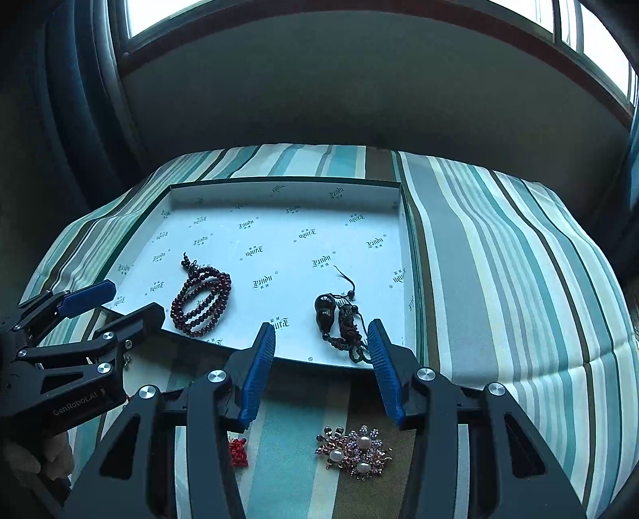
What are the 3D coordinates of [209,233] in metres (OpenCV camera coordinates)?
(-0.133, -0.032, 0.275)

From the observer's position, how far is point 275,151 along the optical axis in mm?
428

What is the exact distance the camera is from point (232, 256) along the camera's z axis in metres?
0.249

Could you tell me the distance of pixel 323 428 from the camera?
0.456ft

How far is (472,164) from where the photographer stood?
613 millimetres

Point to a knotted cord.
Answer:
(347,325)

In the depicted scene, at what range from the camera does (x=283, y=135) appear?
2.182 ft

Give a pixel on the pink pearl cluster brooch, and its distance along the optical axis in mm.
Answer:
(357,454), 116 mm

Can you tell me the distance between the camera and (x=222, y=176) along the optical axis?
387mm

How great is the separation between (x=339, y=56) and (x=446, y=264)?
58.1 cm

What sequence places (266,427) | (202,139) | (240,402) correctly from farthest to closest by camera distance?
(202,139) → (266,427) → (240,402)

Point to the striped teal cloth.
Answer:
[499, 259]

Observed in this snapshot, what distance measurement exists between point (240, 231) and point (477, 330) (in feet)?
0.869

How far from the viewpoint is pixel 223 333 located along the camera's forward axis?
0.622 feet

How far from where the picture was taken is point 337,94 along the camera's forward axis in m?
0.551

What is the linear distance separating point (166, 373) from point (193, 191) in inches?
9.73

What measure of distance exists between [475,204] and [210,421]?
399mm

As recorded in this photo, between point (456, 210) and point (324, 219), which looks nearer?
point (324, 219)

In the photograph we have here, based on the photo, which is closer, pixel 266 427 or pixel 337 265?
pixel 266 427

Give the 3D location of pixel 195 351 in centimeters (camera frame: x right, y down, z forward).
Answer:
(-10.6, 7.7, 17.9)
